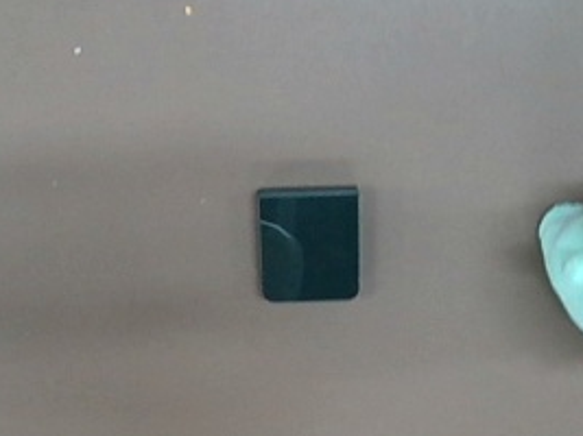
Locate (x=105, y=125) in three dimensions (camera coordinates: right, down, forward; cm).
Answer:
(-13.4, -6.6, 60.7)

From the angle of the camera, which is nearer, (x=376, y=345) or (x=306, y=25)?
(x=306, y=25)

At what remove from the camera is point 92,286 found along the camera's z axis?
2.078ft

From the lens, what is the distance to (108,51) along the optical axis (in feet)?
1.957

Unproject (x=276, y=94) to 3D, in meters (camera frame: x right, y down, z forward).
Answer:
(-0.012, -0.085, 0.603)

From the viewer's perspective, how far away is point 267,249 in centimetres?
61.3

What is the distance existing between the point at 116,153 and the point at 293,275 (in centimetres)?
15.6

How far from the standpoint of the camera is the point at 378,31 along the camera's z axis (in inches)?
23.36

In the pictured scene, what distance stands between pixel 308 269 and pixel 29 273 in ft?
0.698

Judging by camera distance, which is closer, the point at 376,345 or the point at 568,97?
the point at 568,97

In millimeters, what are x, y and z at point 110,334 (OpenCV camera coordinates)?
(-141, 91, 642)

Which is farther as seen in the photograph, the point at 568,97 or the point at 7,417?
the point at 7,417

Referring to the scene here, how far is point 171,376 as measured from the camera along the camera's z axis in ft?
2.128

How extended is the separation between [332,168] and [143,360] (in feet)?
0.681

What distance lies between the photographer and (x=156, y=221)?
2.042 feet

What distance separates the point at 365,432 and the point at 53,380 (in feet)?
0.821

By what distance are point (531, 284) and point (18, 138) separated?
0.390 m

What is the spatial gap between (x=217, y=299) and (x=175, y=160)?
10.9 centimetres

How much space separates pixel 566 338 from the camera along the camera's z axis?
0.640 meters

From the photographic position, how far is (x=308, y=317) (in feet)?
2.093

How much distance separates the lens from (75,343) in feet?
2.110
